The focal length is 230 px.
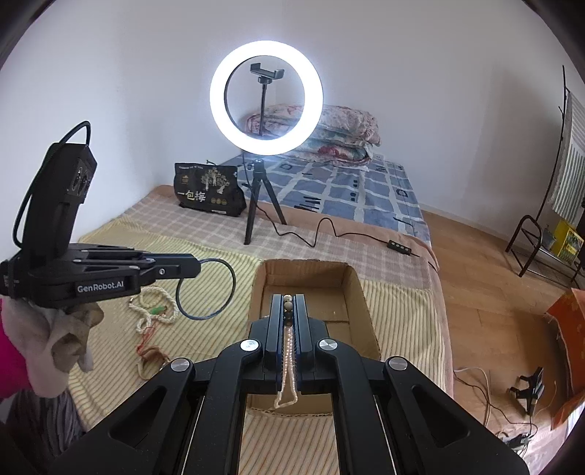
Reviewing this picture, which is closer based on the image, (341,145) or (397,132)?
(341,145)

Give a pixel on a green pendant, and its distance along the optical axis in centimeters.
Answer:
(154, 311), 35.3 centimeters

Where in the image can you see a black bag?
[210, 194]

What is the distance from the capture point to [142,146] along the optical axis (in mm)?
627

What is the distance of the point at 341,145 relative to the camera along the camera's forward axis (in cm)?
108.8

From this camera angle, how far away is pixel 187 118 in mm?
780

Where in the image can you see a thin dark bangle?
[206, 289]

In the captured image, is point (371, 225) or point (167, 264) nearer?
point (167, 264)

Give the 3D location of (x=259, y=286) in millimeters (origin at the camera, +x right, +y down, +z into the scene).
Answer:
(-48, 73, 373)

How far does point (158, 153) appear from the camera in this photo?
0.707 metres

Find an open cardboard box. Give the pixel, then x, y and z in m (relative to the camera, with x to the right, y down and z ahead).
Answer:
(357,292), at (0.116, 0.083, 0.359)

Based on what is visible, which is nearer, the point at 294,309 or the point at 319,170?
the point at 294,309

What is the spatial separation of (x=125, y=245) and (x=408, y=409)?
25.40 inches

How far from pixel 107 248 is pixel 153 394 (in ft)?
0.554

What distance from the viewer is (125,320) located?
12.75 inches

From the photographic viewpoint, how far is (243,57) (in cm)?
32.9

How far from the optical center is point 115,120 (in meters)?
0.474

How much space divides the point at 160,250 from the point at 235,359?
0.514 meters

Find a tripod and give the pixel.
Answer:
(265, 99)

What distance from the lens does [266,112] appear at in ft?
3.496

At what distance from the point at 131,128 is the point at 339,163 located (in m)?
1.004

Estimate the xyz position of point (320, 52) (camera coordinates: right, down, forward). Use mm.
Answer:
(235, -1353, 1161)

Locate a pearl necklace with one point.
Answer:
[289, 358]
